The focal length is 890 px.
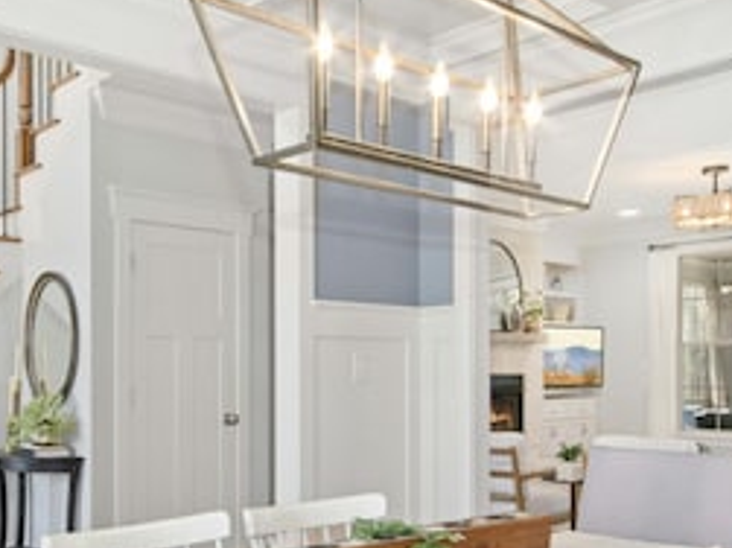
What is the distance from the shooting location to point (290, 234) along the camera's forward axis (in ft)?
12.9

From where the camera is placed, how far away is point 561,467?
7336 millimetres

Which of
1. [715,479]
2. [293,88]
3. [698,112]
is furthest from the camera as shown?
[698,112]

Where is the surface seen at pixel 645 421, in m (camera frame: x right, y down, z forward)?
(2.84, 1.58, 9.80)

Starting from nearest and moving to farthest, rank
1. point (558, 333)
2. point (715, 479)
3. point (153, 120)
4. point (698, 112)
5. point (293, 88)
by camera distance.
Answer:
point (715, 479) < point (293, 88) < point (153, 120) < point (698, 112) < point (558, 333)

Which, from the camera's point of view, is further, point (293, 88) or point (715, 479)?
point (293, 88)

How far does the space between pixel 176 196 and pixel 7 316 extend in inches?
52.9

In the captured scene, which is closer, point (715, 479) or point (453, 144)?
point (715, 479)

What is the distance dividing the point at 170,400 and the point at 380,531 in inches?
113

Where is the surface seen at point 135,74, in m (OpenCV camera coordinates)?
(-0.85, -0.72, 3.29)

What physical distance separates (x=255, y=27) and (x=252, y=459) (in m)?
2.38

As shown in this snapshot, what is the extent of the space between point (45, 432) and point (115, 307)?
2.41 feet

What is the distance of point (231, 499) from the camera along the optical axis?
4778mm

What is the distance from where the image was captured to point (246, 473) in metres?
4.87

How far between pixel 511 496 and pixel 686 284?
143 inches

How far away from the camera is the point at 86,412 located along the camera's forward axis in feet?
14.2

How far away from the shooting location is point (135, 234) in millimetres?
4540

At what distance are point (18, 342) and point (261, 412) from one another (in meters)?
1.49

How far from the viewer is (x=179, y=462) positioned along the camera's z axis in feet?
15.0

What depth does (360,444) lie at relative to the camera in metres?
4.06

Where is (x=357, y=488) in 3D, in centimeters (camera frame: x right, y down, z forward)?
(-5, 98, 404)

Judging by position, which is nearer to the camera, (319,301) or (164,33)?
(164,33)

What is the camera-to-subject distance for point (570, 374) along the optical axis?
31.9 feet
